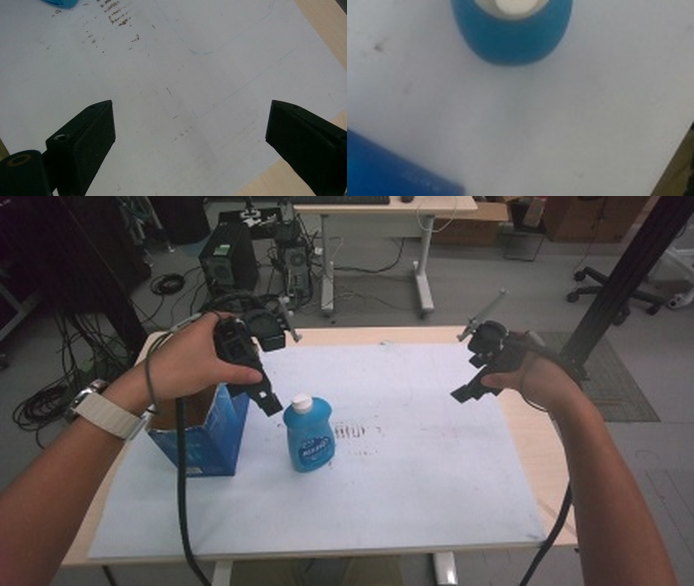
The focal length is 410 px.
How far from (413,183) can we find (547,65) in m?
0.14

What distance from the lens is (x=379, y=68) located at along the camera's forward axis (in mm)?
330

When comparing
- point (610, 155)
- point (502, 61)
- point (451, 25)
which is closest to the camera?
point (502, 61)

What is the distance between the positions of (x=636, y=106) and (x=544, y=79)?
0.256 ft

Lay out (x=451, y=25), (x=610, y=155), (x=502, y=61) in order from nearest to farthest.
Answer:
(x=502, y=61) < (x=451, y=25) < (x=610, y=155)

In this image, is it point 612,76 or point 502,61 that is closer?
point 502,61

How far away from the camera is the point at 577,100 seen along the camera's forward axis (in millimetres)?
342

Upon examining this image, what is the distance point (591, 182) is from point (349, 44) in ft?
0.76

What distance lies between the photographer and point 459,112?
1.110 ft

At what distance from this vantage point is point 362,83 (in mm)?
331

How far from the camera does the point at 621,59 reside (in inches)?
13.38

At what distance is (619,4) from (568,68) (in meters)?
0.06

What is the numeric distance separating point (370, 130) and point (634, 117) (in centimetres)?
22.0

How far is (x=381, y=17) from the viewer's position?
0.33 meters

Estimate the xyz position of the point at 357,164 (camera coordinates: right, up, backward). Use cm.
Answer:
(-11.9, -4.9, -28.7)

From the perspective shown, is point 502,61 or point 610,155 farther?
point 610,155

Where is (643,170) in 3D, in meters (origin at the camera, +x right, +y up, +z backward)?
(0.101, -0.060, -0.353)

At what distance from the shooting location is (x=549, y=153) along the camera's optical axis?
13.66 inches

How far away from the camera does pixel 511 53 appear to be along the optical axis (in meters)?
0.17

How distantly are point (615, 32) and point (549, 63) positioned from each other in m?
0.06

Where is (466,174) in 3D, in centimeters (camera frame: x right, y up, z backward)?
(-4.6, -6.5, -34.6)

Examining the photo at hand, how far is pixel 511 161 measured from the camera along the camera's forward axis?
0.35 metres

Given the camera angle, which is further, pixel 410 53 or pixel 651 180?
pixel 651 180
